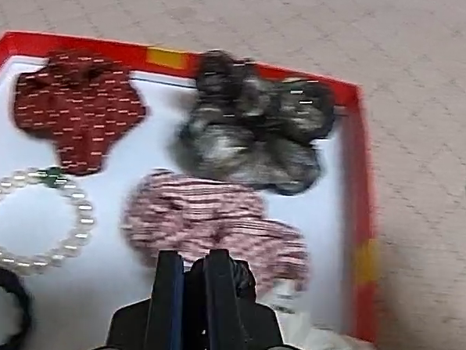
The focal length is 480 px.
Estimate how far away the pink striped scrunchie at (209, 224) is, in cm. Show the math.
Actual size ~ 9.7 cm
Edges: (123, 208), (307, 253)
Size in pixels = sqrt((307 - 123)**2 + (253 - 208)**2) = 189 px
Distance from the camera = focal length * actual size / size in pixels = 480 * 9.7 / 189 = 24.6 cm
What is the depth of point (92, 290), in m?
0.234
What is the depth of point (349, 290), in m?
0.235
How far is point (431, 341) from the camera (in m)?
0.224
